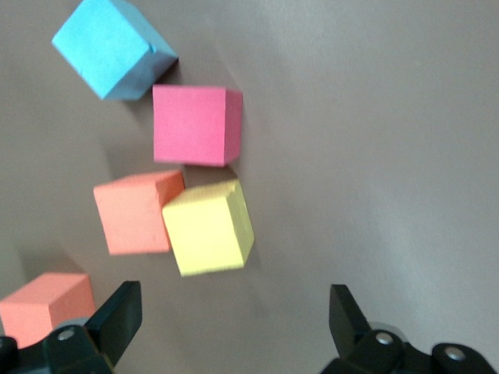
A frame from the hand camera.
Say the light-blue cube @ (111, 42) is blown leftward. Does it drift toward the edge or the middle of the image?
the edge
If this image were spun half a turn, would the gripper appear right of the light-blue cube @ (111, 42)?
no
In a top-to-bottom list of what's in the photo, would the yellow block @ (209, 229) be placed after the light-blue cube @ (111, 42)?
yes
